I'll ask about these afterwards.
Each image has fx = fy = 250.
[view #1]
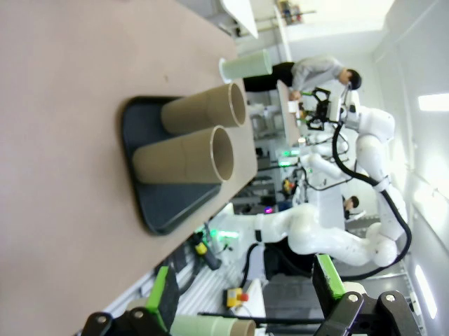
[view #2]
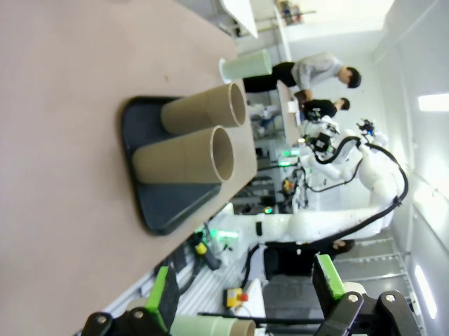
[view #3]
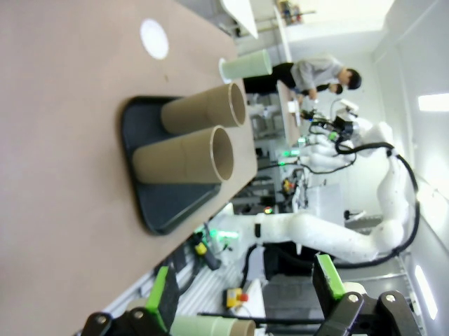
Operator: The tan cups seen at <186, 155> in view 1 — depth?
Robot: 14.2 inches
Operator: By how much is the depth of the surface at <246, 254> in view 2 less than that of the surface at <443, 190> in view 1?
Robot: 57.9 inches
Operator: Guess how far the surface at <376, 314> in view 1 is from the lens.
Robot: 3.2 inches
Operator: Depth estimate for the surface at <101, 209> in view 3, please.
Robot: 13.9 inches
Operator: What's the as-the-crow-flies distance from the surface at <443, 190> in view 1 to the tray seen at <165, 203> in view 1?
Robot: 142.6 inches
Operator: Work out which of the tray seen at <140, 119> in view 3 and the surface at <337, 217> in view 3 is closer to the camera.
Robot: the tray seen at <140, 119> in view 3
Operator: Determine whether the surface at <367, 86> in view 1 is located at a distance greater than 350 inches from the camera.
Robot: no
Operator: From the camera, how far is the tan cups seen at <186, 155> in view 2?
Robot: 14.2 inches
